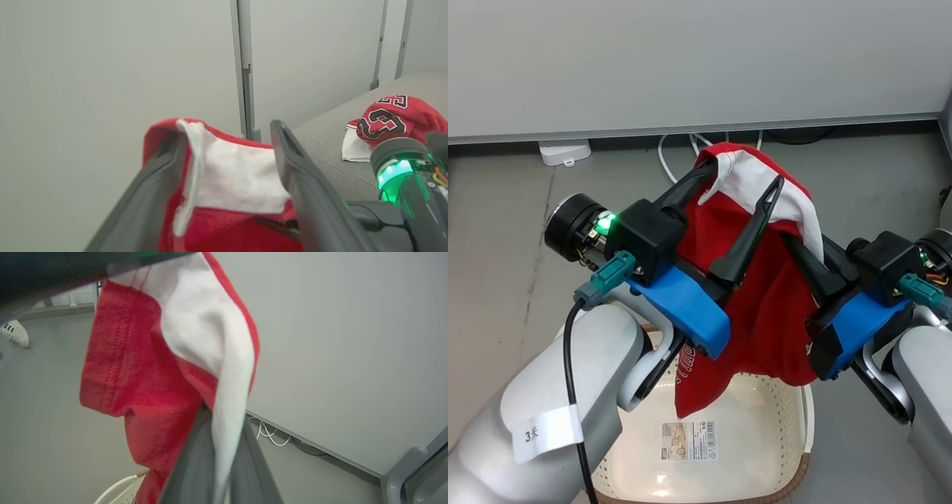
<question>I need to know which is nearer the camera, the jersey seen at (x=391, y=120) or pixel (x=54, y=175).</question>
<answer>the jersey seen at (x=391, y=120)</answer>
<question>How far into the scene is the light-grey seat seen at (x=325, y=144), counting from the camera?</question>
<answer>about 20.9 inches</answer>
<question>Pixel (x=385, y=59) is how far from the camera?</question>
<answer>about 53.0 inches</answer>
<question>From the camera, how far is pixel (x=28, y=237)?</question>
<answer>about 21.3 inches</answer>
<question>For the log: distance between pixel (x=226, y=0) and the jersey seen at (x=391, y=120)?</question>
<answer>about 21.4 inches</answer>
<question>Is pixel (x=397, y=98) nearer the camera than pixel (x=226, y=0), or is it the reverse?</question>
<answer>pixel (x=397, y=98)</answer>
